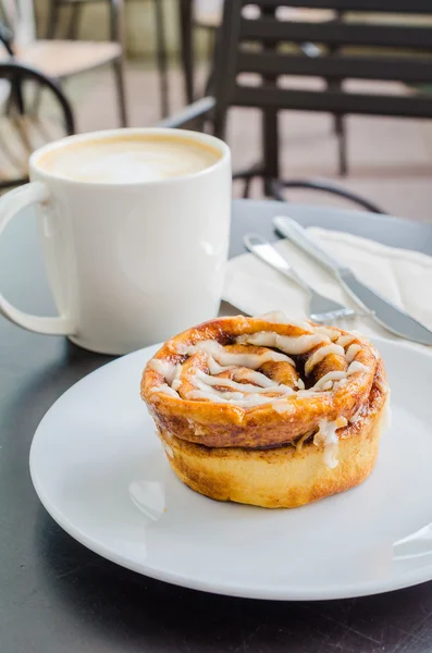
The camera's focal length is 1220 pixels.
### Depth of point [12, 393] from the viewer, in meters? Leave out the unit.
0.527

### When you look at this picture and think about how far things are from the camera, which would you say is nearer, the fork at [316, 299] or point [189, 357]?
point [189, 357]

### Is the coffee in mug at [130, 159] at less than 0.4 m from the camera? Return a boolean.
False

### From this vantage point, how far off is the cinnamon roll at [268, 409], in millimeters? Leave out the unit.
423

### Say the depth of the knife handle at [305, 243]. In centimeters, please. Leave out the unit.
63.8

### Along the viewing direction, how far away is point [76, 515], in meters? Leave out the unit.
0.425

